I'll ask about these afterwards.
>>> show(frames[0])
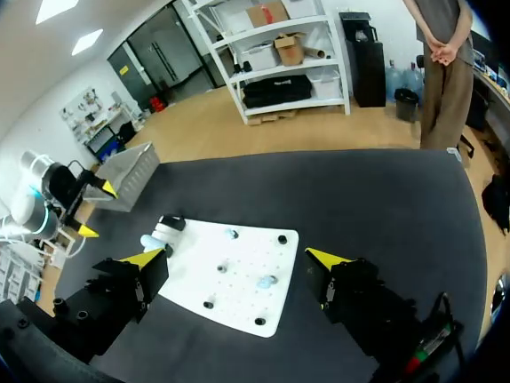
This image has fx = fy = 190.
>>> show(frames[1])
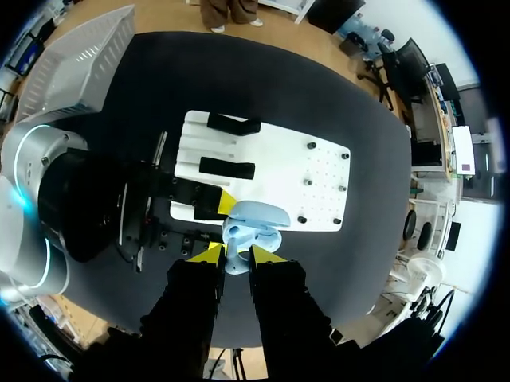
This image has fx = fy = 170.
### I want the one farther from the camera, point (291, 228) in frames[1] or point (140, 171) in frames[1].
point (291, 228) in frames[1]

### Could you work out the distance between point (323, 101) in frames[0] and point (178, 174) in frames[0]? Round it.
approximately 169 centimetres

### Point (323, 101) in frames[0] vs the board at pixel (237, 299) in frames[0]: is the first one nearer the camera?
no

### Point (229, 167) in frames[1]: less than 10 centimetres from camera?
no

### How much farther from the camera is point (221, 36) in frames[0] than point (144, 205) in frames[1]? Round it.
213 centimetres

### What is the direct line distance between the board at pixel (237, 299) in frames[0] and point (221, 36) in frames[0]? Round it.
approximately 338 centimetres

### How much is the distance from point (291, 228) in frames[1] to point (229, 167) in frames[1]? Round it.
approximately 14 centimetres

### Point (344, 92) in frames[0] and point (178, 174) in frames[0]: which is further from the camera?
point (344, 92) in frames[0]

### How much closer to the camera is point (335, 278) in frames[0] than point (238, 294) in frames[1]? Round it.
18 centimetres

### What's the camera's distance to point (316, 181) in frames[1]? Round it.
approximately 26 centimetres

